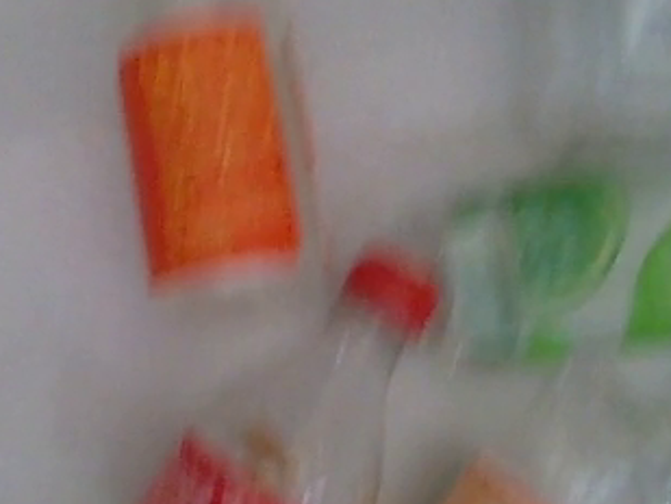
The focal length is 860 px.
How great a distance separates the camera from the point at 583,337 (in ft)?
0.89

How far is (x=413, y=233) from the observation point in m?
0.32

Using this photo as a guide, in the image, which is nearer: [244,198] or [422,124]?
[244,198]

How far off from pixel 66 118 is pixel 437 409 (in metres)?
0.17

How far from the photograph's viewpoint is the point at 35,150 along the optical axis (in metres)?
0.29

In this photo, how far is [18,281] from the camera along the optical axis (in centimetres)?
28.6

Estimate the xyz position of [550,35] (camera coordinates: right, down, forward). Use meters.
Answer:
(0.073, -0.074, 0.308)

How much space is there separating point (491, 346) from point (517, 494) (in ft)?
0.16

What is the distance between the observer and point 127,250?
11.60 inches

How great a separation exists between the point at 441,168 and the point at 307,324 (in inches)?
2.97

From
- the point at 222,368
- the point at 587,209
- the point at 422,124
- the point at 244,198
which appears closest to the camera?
the point at 244,198

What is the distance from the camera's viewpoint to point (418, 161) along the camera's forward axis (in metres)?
0.32

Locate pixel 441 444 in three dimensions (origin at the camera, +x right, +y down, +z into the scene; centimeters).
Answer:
(3.6, 6.8, 31.0)

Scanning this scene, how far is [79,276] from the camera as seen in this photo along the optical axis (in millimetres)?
290

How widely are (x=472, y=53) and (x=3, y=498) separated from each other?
232mm

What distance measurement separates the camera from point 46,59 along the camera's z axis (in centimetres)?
29.5

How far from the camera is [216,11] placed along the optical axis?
0.915ft

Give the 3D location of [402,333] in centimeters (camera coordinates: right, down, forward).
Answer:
(2.0, 2.6, 27.5)

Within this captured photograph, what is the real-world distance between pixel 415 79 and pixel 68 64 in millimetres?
127

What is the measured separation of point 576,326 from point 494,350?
25mm

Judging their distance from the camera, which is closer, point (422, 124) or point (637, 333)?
point (637, 333)

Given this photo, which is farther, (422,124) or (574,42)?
(422,124)

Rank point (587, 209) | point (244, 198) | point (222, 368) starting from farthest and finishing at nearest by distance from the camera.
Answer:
point (222, 368), point (587, 209), point (244, 198)
